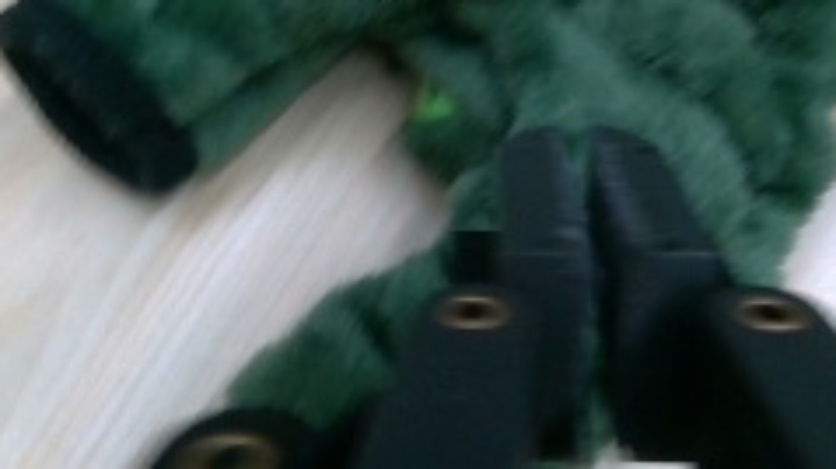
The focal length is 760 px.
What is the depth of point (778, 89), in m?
0.162
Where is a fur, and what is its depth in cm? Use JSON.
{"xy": [613, 68], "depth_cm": 16.1}
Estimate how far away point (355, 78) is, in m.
0.191
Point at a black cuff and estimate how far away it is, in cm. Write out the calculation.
Position in the image: (89, 96)
Endpoints: (4, 9), (179, 185)
Apparent size = sqrt((179 - 4)**2 + (185 - 9)**2) = 248 px
True size ~ 4.8 cm
Depth = focal length * true size / apparent size = 760 * 4.8 / 248 = 14.7 cm
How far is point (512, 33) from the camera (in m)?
0.165
